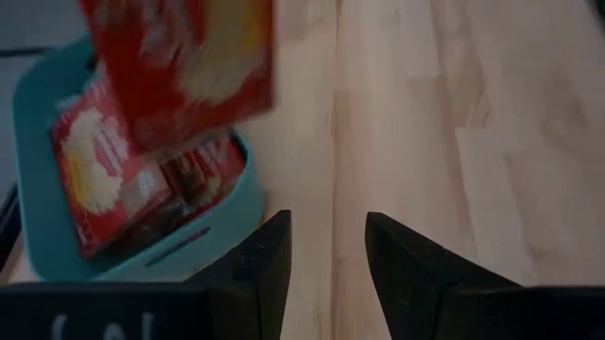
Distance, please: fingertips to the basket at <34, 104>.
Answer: 35.5 cm.
